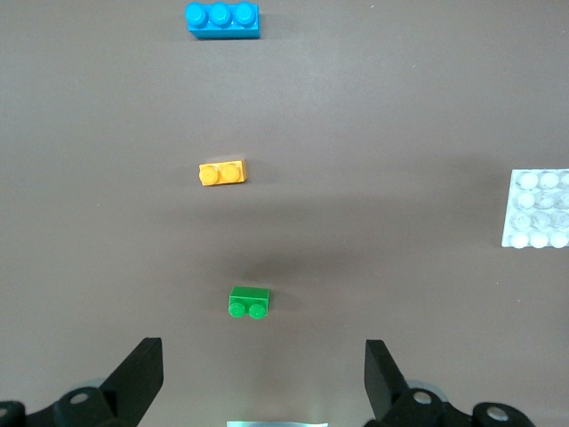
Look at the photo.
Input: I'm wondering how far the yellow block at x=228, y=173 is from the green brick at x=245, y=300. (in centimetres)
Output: 20.4
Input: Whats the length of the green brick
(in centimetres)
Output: 6.3
